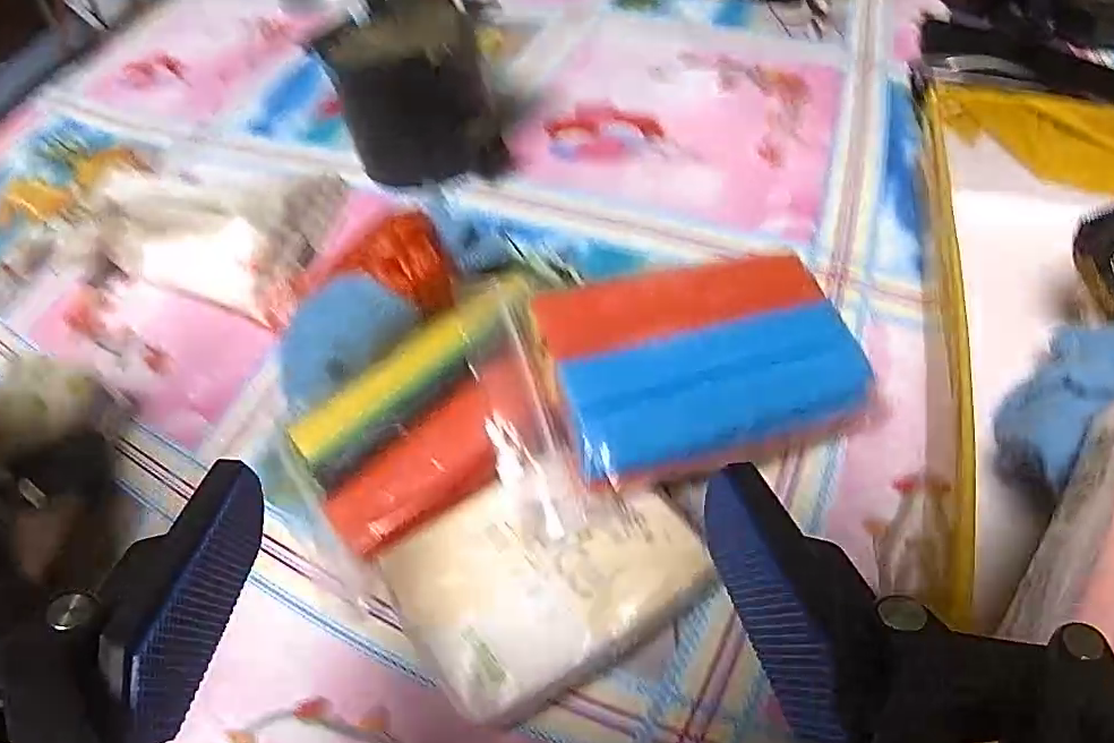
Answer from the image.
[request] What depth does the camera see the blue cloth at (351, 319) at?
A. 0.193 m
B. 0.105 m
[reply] A. 0.193 m
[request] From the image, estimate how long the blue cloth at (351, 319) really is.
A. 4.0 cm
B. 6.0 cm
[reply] A. 4.0 cm
